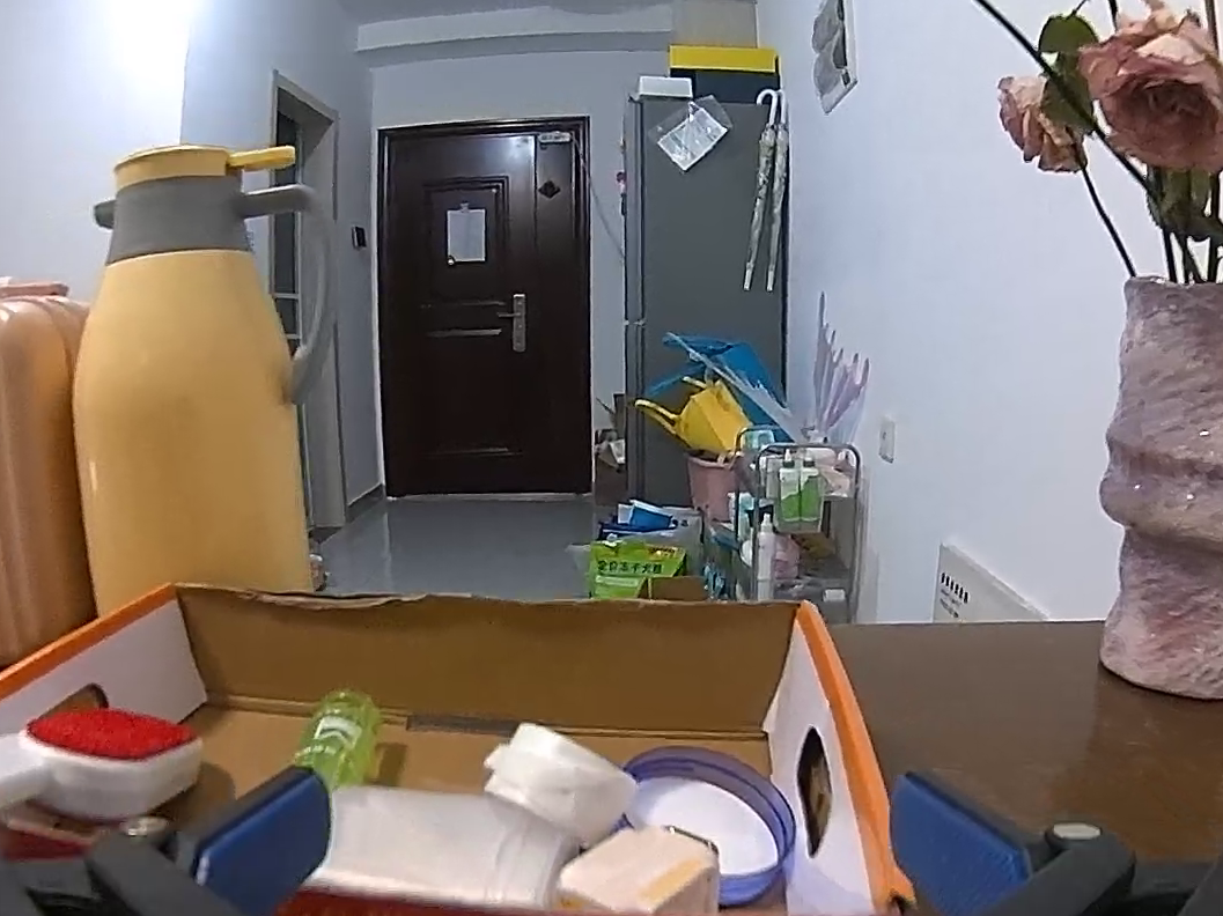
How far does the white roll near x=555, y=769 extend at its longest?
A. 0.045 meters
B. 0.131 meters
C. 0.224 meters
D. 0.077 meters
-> A. 0.045 meters
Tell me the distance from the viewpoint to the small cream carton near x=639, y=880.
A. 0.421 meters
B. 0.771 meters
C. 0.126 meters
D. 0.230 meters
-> D. 0.230 meters
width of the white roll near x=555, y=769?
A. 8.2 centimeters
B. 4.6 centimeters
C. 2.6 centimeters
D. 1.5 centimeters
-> C. 2.6 centimeters
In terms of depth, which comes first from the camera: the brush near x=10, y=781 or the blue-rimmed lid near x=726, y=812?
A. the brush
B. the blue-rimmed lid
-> A. the brush
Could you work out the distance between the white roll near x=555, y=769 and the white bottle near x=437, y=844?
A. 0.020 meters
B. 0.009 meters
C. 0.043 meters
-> C. 0.043 meters
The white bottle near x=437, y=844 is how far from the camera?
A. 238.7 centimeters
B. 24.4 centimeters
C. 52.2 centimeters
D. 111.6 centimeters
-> B. 24.4 centimeters
